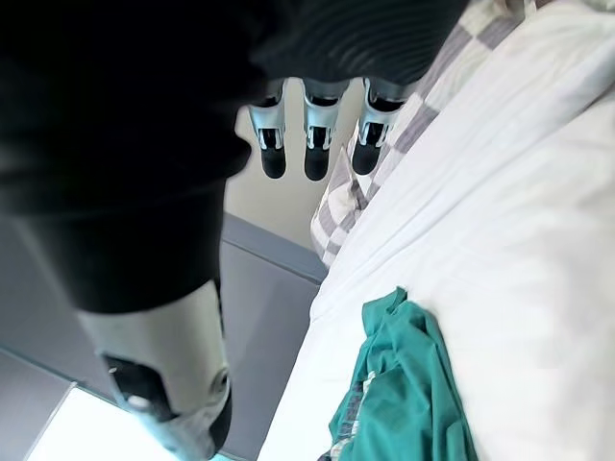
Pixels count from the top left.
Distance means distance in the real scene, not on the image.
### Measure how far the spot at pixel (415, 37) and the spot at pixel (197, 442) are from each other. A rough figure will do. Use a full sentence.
From the spot at pixel (415, 37) to the spot at pixel (197, 442) it is 11 cm.

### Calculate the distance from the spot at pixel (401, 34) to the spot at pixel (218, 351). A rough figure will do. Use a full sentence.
The Euclidean distance from the spot at pixel (401, 34) to the spot at pixel (218, 351) measures 9 cm.

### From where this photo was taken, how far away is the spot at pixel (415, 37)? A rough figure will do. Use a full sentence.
Looking through the camera, the spot at pixel (415, 37) is about 6 cm away.

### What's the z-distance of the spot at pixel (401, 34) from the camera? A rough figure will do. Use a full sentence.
From the lens, the spot at pixel (401, 34) is about 6 cm away.

